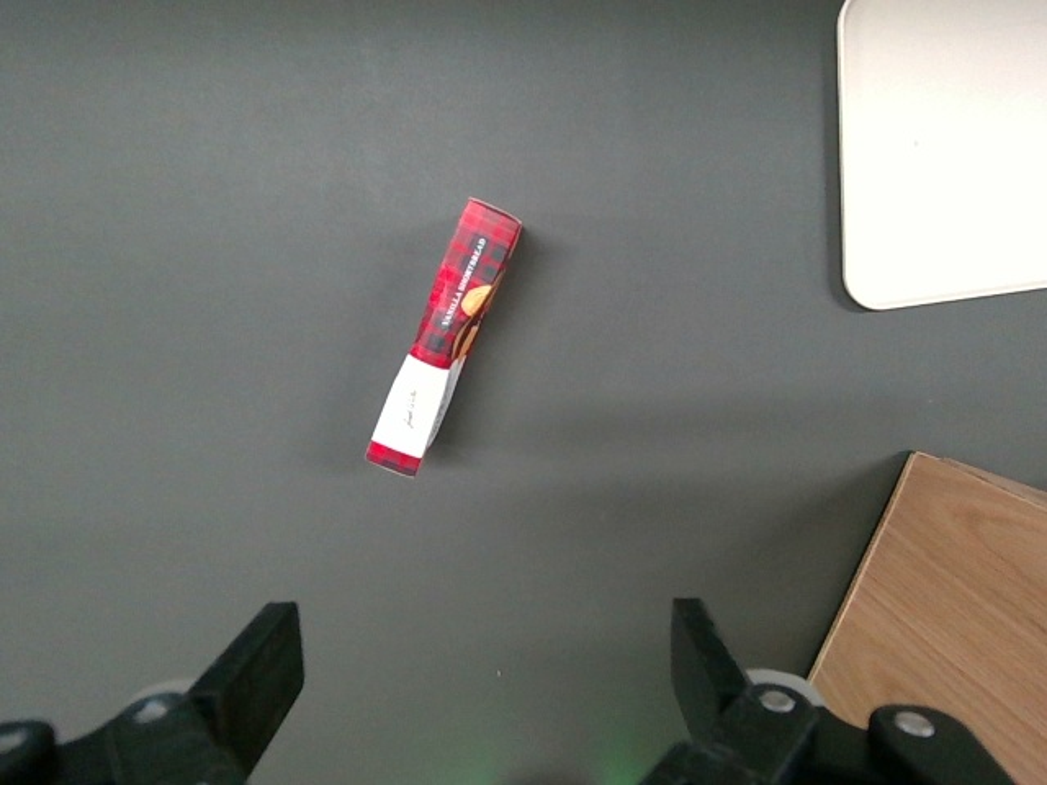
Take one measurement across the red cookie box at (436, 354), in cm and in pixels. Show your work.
Actual size ~ 20.1 cm
Endpoints: (389, 468), (497, 208)
Apparent size = sqrt((497 - 389)**2 + (468 - 208)**2) = 282 px
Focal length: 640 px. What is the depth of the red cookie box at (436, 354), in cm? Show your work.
Depth = focal length * actual size / apparent size = 640 * 20.1 / 282 = 45.6 cm
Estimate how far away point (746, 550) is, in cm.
60.4
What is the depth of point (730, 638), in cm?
62.2
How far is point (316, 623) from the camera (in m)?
0.611
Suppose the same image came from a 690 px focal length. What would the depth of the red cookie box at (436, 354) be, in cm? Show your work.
Depth = focal length * actual size / apparent size = 690 * 20.1 / 282 = 49.2 cm
